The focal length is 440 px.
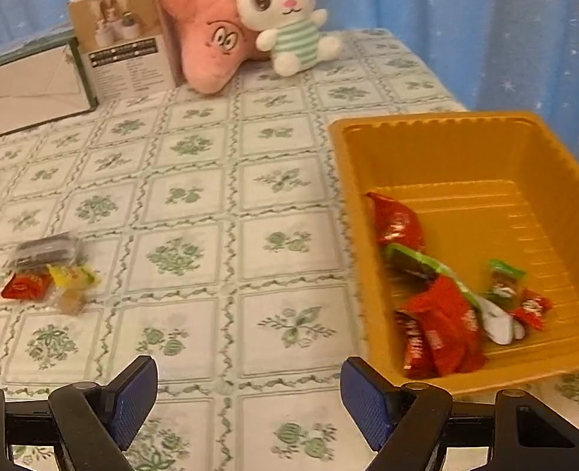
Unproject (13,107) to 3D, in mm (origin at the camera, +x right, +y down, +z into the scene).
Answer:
(-444, -218, 605)

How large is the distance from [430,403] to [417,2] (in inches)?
34.71

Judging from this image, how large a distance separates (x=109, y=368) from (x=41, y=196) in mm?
285

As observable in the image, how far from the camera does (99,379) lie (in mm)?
297

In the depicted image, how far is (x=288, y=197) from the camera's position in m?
0.426

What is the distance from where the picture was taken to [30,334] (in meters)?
0.332

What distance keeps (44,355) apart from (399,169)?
14.07 inches

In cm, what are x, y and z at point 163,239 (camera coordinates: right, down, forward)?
(-11.7, 0.4, 40.1)

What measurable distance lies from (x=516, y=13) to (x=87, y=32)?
776 millimetres

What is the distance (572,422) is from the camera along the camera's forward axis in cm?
23.4

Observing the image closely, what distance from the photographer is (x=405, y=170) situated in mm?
413

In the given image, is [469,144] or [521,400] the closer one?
[521,400]

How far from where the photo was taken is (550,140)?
35.5 centimetres

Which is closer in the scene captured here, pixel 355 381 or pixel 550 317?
pixel 355 381

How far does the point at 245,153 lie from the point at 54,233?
227mm

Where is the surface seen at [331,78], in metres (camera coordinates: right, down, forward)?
(0.063, -0.224, 0.609)

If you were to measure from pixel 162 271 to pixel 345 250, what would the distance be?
158 millimetres

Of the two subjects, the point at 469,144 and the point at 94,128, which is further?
the point at 94,128

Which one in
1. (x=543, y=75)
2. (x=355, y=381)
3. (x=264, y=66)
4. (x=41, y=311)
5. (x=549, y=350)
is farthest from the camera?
(x=543, y=75)

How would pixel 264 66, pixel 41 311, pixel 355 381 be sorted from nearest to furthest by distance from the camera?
1. pixel 355 381
2. pixel 41 311
3. pixel 264 66

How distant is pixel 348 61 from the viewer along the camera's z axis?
0.656m

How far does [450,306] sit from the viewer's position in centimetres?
26.8

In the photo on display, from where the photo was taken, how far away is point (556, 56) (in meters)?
0.744
